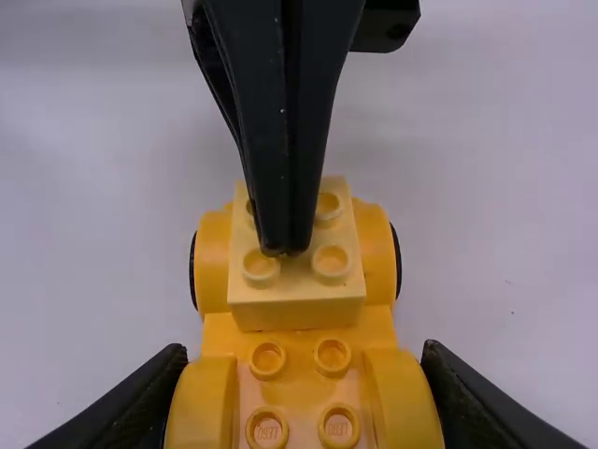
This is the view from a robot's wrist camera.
How much should the hand move up or down, in its own frame, to line up with the yellow block at pixel (x=310, y=290)? No need to be exact.
up 2 cm
